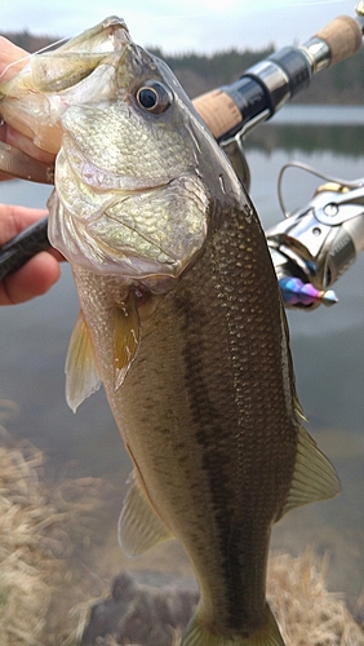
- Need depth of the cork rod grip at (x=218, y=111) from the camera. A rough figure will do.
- Roughly 41 centimetres.
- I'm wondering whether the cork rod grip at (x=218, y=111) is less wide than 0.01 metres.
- No.
